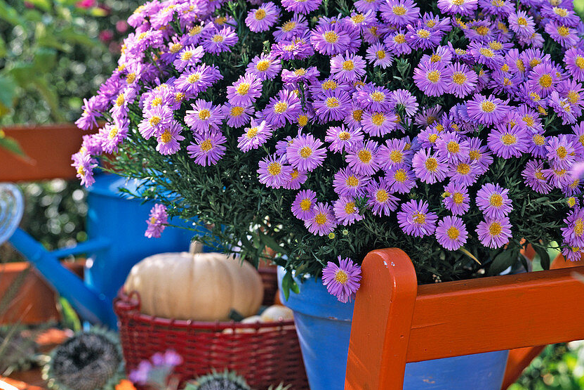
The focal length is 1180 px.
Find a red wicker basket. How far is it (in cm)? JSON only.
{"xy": [219, 348], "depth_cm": 128.6}
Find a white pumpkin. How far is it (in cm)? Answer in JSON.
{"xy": [196, 286], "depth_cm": 133.1}
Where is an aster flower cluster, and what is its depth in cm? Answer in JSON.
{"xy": [379, 97], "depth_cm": 103.9}
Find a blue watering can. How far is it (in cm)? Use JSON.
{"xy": [100, 246], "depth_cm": 149.4}
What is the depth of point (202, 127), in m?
1.049
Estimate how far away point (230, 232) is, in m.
1.107
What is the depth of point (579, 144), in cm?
105.2
